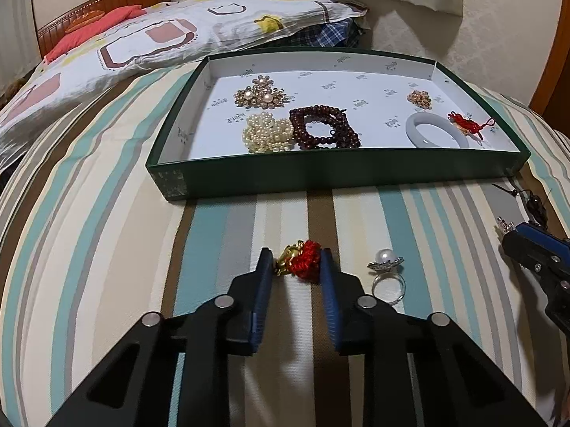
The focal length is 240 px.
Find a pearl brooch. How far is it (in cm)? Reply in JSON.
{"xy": [265, 133], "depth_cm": 17.7}
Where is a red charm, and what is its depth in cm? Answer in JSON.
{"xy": [468, 126], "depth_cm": 21.0}
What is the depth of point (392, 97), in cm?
25.3
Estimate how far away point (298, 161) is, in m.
0.137
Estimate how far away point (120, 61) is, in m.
0.369
